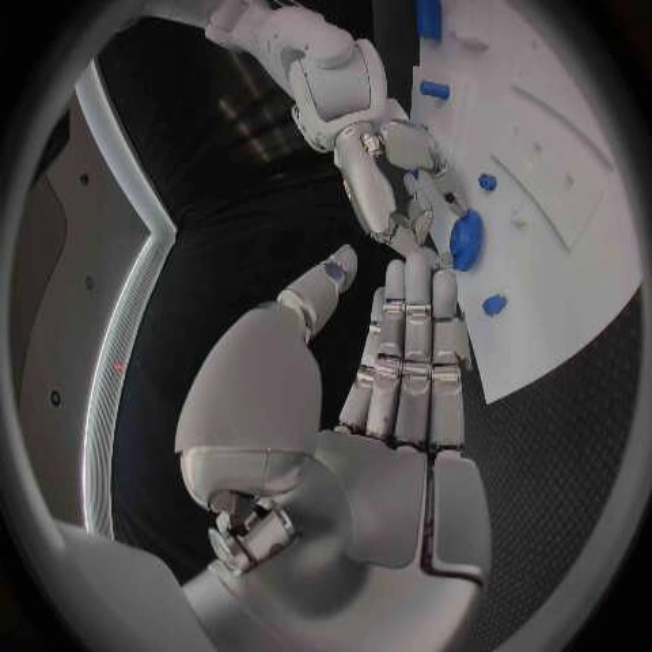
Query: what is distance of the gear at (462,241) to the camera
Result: 17.1 centimeters.
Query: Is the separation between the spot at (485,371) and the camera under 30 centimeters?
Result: Yes.
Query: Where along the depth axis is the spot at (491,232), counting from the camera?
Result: 14.8 centimeters.
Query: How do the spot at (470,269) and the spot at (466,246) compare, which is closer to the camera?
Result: The spot at (466,246).
